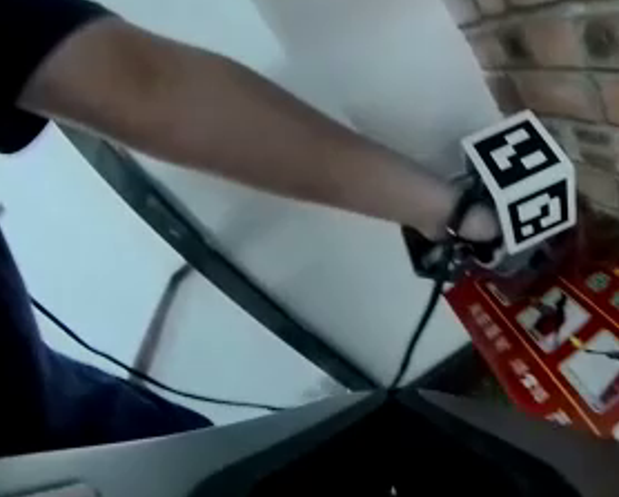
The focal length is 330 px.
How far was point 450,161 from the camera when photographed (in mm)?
447

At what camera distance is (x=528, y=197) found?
0.670ft

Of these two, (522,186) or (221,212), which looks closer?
(522,186)

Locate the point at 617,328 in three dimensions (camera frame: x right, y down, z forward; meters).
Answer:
(0.285, 0.084, 0.229)

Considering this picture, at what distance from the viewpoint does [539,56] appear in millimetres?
243

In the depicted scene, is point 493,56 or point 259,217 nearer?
point 493,56

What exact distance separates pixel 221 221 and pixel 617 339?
619 millimetres

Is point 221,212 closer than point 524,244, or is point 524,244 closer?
point 524,244

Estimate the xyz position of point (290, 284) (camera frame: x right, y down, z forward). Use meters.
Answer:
(-0.040, 0.073, 0.705)

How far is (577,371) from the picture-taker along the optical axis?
0.241m

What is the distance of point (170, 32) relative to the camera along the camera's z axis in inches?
19.21

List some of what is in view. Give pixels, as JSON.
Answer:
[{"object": "black cable", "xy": [424, 319]}]

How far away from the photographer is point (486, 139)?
0.749ft

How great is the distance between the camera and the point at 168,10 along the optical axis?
0.470 metres

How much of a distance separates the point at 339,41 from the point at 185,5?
28.0 centimetres

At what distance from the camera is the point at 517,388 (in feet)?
0.913

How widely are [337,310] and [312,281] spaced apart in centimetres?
9.7

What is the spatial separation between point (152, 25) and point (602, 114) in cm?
63.6
